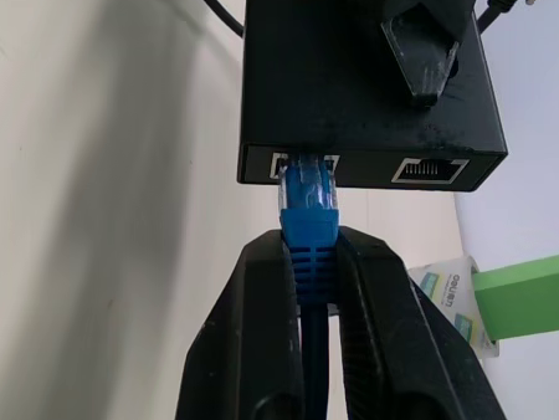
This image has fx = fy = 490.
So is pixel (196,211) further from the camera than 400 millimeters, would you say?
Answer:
No
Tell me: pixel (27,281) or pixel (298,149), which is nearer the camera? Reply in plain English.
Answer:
Of pixel (298,149) and pixel (27,281), the one nearer the lens is pixel (298,149).
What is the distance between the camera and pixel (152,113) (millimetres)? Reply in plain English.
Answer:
The z-distance from the camera to pixel (152,113) is 192 millimeters.
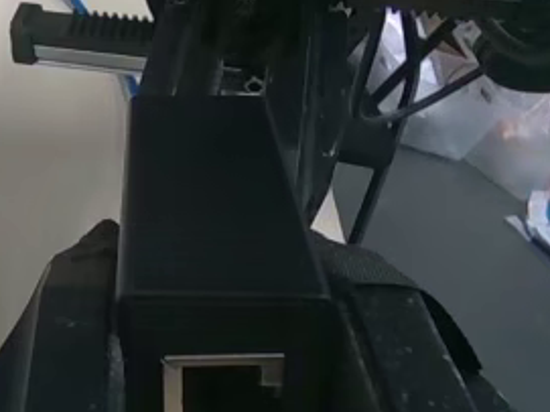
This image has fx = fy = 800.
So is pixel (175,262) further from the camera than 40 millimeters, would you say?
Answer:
Yes
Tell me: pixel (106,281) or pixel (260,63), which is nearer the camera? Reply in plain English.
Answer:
Of pixel (260,63) and pixel (106,281), the one nearer the lens is pixel (106,281).
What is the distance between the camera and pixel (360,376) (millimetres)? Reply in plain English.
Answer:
The z-distance from the camera to pixel (360,376) is 68 millimeters.
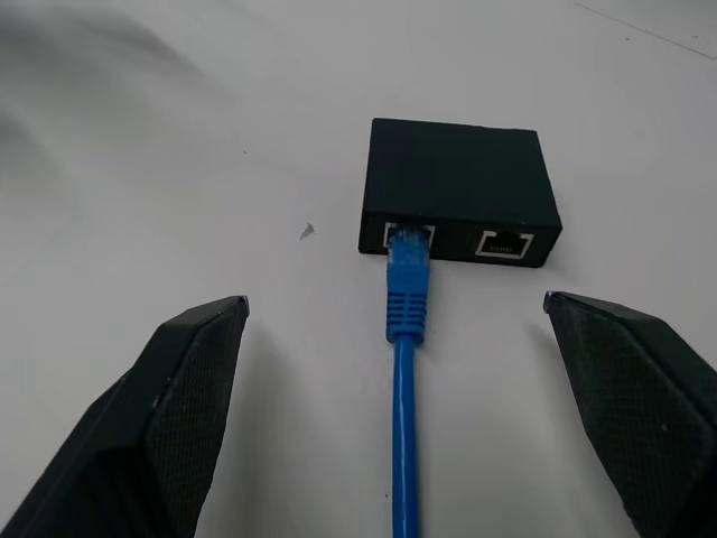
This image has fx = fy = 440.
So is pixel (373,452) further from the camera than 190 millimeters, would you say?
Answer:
No
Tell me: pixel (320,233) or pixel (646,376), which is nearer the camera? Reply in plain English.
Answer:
Of pixel (646,376) and pixel (320,233), the one nearer the lens is pixel (646,376).
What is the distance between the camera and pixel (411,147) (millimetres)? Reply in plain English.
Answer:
The z-distance from the camera to pixel (411,147) is 129 millimeters.
